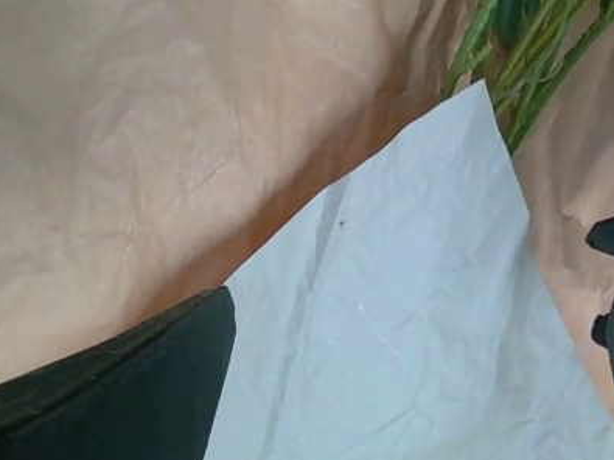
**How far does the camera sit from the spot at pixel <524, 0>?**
roughly 259 mm

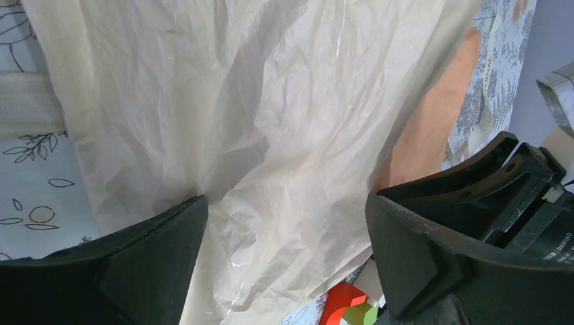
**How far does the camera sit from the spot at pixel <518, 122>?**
roughly 588 mm

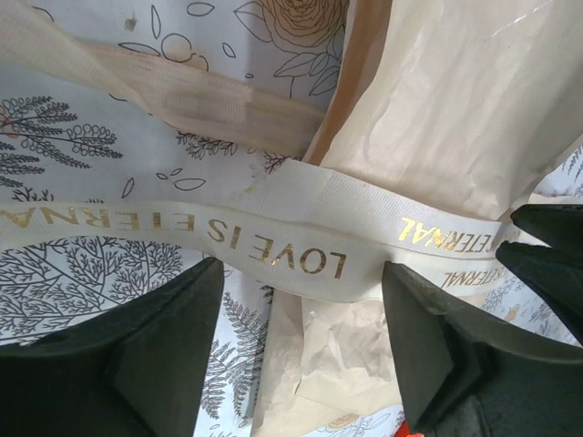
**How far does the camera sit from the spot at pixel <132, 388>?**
roughly 75 mm

